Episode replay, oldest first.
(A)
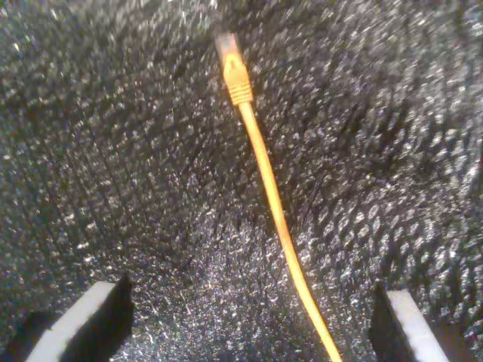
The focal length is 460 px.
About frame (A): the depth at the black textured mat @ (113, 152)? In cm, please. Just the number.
25.6

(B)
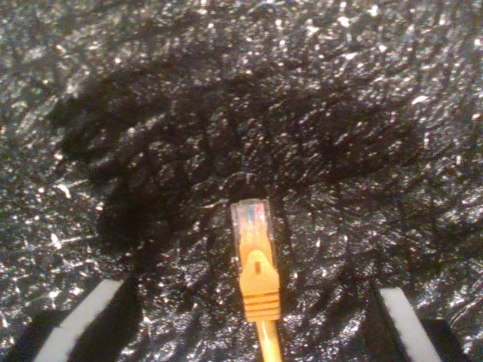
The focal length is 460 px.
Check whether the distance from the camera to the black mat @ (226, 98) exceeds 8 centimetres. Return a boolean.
True

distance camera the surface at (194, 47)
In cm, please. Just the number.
12.8

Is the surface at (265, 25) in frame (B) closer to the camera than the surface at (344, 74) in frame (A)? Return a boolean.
True

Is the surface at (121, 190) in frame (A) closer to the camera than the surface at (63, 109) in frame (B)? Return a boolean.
False

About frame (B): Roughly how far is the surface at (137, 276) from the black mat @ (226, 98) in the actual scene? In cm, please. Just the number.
6.4

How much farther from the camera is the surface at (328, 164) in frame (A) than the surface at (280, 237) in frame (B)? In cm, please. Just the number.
11.2

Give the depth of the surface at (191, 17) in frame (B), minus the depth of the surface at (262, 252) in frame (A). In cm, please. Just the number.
-14.0

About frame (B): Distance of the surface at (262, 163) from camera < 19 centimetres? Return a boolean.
True

